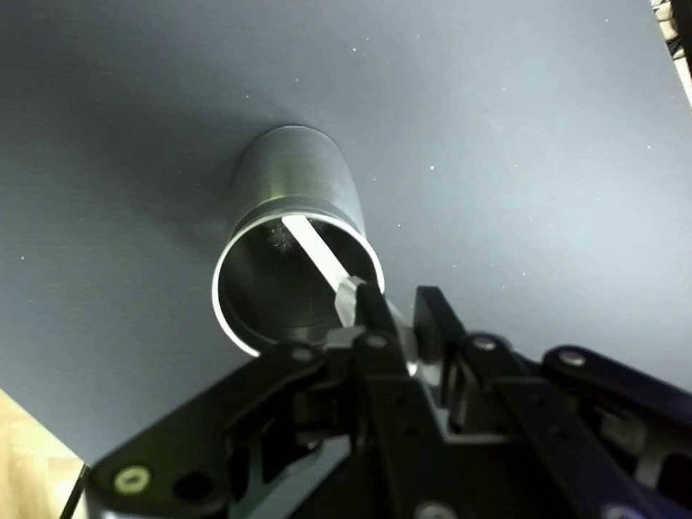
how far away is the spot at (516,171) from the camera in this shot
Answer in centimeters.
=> 49.2 centimeters
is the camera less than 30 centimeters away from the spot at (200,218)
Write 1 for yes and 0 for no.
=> 0
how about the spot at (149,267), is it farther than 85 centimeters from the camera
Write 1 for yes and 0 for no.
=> 0
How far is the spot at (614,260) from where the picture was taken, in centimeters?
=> 53.9 centimeters
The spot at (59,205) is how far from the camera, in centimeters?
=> 45.8 centimeters
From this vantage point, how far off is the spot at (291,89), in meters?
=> 0.441 meters
